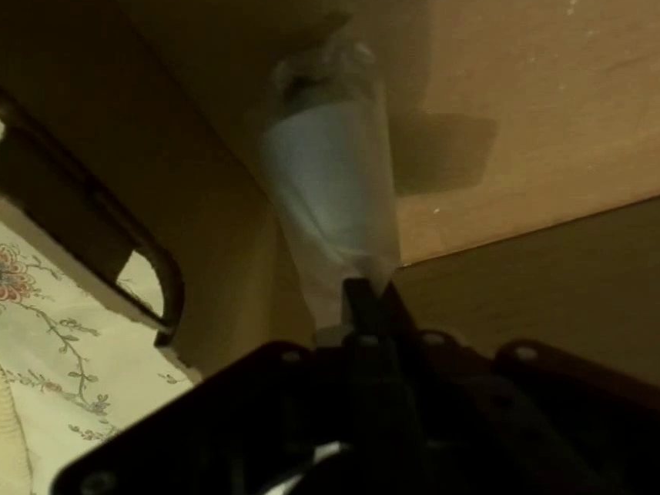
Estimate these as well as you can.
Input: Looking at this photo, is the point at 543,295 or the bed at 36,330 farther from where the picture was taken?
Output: The bed at 36,330.
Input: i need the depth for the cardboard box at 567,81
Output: Approx. 0.20 m.
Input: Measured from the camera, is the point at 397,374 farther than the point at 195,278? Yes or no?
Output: No.
